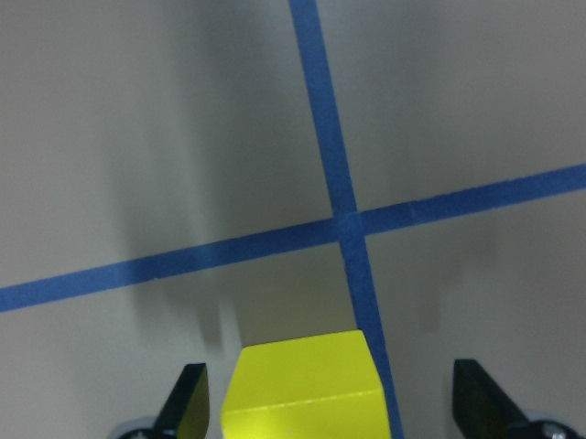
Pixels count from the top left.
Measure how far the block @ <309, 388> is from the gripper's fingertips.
2.9 cm
